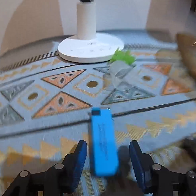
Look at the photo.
**I'd like to know the width of the blue bar seen at (103, 142). [metres] Number only.**
0.023

**Could you tell me how far apart the patterned cloth seen at (29, 138) and the green toy seen at (124, 57) really are, in metres? Number only.**
0.211

**What depth would a depth sensor at the camera report for the blue bar seen at (103, 142), in metres? Number only.**
0.119

